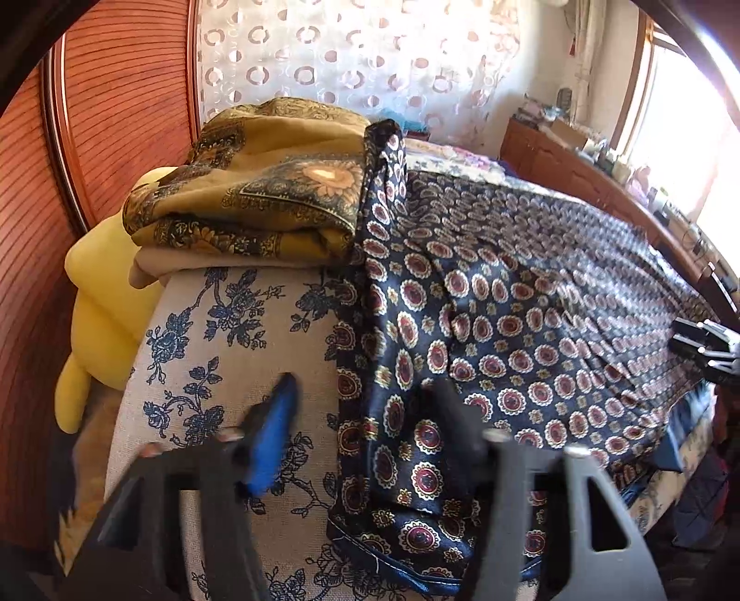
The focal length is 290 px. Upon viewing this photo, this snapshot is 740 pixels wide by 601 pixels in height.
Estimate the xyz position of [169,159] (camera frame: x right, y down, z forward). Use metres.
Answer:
(-0.611, -0.480, 0.652)

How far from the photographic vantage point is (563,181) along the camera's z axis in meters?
1.221

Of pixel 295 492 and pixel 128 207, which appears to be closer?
pixel 295 492

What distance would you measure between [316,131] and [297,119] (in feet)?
0.096

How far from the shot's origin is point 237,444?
0.228 feet

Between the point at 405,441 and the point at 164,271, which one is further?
the point at 164,271

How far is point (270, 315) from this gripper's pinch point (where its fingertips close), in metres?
0.057

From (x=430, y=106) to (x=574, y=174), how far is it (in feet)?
3.298

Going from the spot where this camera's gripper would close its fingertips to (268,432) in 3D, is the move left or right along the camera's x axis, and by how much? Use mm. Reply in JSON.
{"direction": "left", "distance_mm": 28}

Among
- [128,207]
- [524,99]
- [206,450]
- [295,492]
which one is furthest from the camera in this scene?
[524,99]

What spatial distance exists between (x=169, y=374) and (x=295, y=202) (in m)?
0.102

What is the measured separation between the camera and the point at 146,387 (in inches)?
3.98

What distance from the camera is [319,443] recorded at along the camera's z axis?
0.101 m

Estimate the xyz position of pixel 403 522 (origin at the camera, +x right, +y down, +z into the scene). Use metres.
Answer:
(0.013, 0.070, 0.075)

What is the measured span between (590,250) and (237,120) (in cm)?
38.2

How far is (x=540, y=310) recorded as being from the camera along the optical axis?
0.470 feet

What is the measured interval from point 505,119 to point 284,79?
1.538 metres

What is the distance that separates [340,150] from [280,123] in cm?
7.3

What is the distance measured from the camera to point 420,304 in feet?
0.404

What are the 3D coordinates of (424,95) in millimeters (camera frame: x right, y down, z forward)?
(399, -1401, 1434)

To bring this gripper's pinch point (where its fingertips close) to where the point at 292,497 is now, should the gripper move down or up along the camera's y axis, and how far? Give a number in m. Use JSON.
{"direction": "down", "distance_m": 0.033}

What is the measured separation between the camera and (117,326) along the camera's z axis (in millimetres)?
196

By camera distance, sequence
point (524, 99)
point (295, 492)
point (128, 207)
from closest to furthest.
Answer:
point (295, 492)
point (128, 207)
point (524, 99)

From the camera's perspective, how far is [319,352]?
4.97 inches

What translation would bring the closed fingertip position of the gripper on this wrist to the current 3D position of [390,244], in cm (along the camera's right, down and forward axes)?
(1.4, -6.8, 0.8)

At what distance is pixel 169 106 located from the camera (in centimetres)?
55.6
